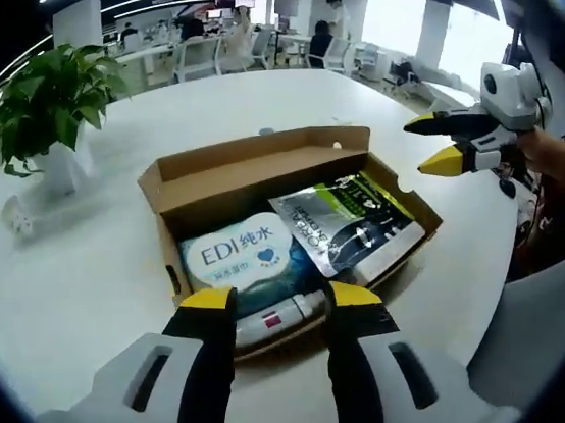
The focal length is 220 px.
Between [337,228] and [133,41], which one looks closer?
[337,228]

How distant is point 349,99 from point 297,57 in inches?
142.62

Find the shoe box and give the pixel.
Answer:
[246, 175]

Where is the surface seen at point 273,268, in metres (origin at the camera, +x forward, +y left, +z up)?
(0.197, 0.008, -0.053)

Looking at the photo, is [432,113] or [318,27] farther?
[318,27]

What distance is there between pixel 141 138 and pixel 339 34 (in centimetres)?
350.6

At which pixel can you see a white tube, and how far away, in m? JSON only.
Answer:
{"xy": [281, 315], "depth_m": 0.199}

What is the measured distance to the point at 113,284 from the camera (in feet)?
0.70

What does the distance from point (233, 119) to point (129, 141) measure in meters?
0.28

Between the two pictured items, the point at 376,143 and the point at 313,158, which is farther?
the point at 376,143

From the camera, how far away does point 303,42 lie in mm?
2803

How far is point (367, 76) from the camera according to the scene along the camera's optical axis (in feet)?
12.43

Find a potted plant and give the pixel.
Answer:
(42, 109)

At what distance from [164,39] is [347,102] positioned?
551.4cm

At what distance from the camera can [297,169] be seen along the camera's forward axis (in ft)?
0.83

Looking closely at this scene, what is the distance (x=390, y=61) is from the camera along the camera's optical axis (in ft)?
11.07

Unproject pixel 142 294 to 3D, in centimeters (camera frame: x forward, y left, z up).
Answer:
(21.7, 17.4, -10.9)

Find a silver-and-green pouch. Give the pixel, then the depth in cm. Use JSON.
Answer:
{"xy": [348, 223], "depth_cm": 23.3}

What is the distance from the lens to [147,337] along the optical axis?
5.6 centimetres

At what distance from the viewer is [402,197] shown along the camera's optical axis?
26.0 centimetres

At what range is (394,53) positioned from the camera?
325.2cm

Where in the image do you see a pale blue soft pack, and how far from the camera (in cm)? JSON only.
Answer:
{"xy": [238, 254], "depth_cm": 20.5}
